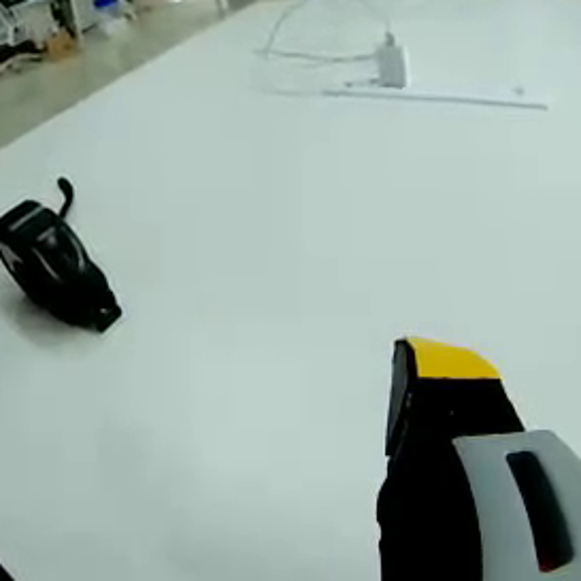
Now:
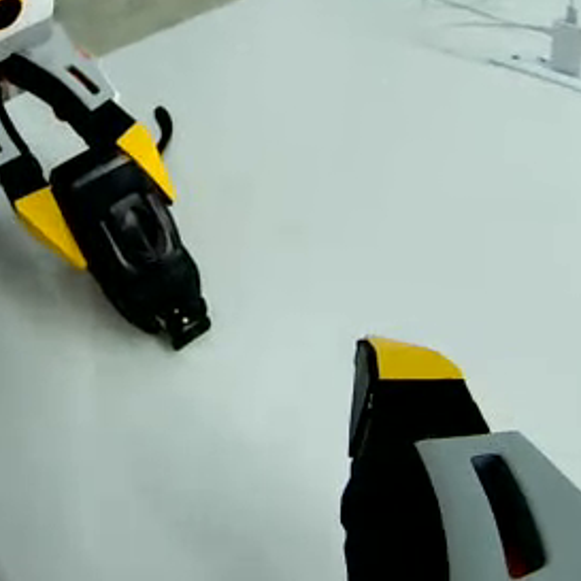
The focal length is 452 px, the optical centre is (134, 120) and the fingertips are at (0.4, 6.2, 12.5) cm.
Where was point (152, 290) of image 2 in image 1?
[74, 294]
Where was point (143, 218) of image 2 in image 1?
[61, 241]
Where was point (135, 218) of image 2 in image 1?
[55, 240]
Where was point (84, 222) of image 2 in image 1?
[21, 250]
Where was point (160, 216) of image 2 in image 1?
[72, 241]
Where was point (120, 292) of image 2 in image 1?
[51, 299]
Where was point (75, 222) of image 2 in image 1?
[15, 252]
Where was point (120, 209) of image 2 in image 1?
[44, 237]
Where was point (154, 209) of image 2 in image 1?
[67, 236]
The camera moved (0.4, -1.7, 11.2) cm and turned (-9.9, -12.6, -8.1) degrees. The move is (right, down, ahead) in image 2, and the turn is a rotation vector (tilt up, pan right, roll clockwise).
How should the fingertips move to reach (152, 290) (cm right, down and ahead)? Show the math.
In image 1: (74, 294)
Lens distortion: small
Without the rotation = (74, 294) rotated by (9.9, 12.6, 8.1) degrees = (157, 205)
Disparity in y = 205 − 290 = -85 px
Pixels from centre = 205 − 120 = 85 px
Depth = (focal length × move down − pixels from centre × move ahead) ÷ disparity = (452 × (-1.7) − 85 × 11.2) ÷ (-85) = (-768.4 − 952) ÷ (-85) = -1720.4 ÷ (-85) = 20.2 cm
Right of the camera ≈ 0.8 cm
Down from the camera ≈ 8.0 cm
Offset = (right, down, depth) − fingertips = (0.8, 8.0, 20.2) − (0.4, 6.2, 12.5) = (0.4, 1.8, 7.7) cm
Between the fingers? no
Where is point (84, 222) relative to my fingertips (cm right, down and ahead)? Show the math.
In image 1: (21, 250)
Lens distortion: too large to triangulate
Depth by eye ≈ 21.2 cm
Right of the camera = (x − centre x) × depth ÷ focal length = (84 − 134) × 21.2 ÷ 452 = -2.3 cm
Down from the camera = (y − centre y) × depth ÷ focal length = (222 − 120) × 21.2 ÷ 452 = 4.8 cm
Offset = (right, down, depth) − fingertips = (-2.3, 4.8, 21.2) − (0.4, 6.2, 12.5) = (-2.7, -1.4, 8.7) cm
Between the fingers? no
